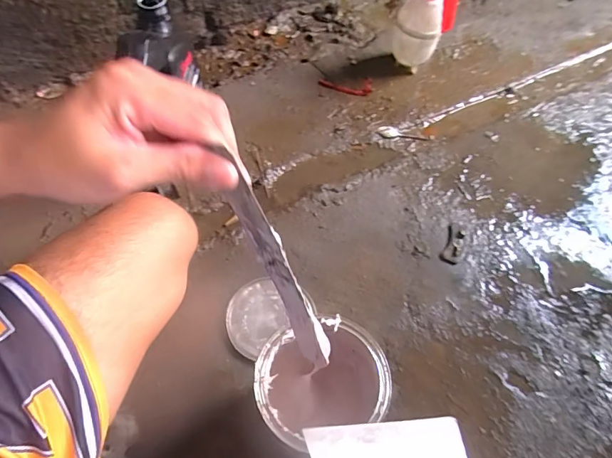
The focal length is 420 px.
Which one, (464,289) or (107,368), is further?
(464,289)

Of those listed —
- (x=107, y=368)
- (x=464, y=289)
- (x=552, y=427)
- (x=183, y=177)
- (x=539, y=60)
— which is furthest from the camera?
(x=539, y=60)

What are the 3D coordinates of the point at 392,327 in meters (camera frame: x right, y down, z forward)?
(0.153, 0.175, 0.751)

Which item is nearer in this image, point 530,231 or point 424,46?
point 530,231

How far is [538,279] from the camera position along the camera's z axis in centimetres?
80.3

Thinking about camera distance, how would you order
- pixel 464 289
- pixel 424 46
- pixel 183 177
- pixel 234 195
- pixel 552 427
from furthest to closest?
pixel 424 46
pixel 464 289
pixel 552 427
pixel 234 195
pixel 183 177

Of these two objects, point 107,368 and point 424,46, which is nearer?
point 107,368

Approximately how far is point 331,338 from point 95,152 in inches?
17.76

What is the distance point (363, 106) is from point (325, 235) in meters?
0.358

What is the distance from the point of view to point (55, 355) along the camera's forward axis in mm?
407

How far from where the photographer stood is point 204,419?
2.145 feet

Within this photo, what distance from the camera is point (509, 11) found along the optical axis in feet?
3.816

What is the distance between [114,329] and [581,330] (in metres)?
0.761

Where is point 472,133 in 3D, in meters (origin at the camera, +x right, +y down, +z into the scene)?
(0.385, -0.221, 0.976)

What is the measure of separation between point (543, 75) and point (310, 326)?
1.026m

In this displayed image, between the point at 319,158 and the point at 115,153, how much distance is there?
73.5cm

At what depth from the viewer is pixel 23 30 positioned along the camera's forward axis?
0.910 m

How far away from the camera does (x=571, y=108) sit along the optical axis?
3.331 ft

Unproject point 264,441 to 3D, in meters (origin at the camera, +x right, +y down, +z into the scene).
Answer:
(-0.063, 0.324, 0.643)

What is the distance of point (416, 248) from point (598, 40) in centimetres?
84.2

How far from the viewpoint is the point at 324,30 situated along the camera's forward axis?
3.772 ft

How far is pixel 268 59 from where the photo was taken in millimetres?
1095

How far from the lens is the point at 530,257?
2.718ft
